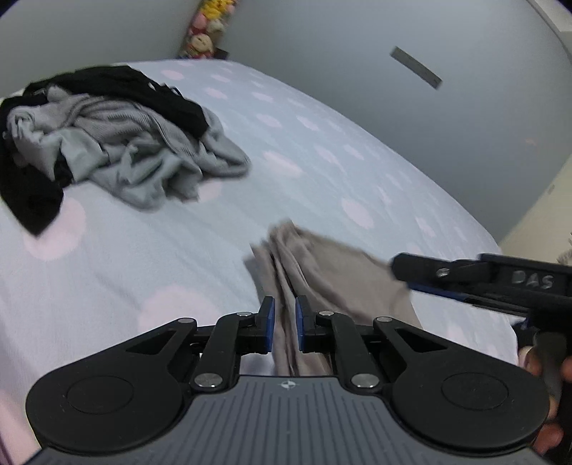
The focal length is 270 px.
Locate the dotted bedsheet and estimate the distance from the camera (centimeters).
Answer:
[322, 150], 56.3 centimeters

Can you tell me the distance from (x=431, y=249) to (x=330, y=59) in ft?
5.154

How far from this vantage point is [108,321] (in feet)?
0.472

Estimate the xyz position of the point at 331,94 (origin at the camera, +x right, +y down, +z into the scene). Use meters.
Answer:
(0.295, -0.978, 1.601)

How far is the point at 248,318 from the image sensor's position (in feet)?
0.320

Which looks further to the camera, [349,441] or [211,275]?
[211,275]

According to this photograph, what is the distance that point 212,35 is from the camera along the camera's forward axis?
4.723 ft

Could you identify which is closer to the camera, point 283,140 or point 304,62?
point 283,140

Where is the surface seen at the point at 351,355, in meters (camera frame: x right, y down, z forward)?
(0.018, 0.034, 0.068)

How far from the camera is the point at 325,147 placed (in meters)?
0.587

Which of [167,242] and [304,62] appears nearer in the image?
[167,242]

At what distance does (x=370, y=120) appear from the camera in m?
1.624

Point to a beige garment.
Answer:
(322, 272)

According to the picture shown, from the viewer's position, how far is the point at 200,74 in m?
0.625

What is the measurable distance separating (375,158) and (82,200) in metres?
0.766

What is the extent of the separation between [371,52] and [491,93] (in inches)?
36.32

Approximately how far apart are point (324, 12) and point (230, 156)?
1.746 meters

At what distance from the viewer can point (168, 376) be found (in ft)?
0.188

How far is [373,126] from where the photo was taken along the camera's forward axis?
1.642 m
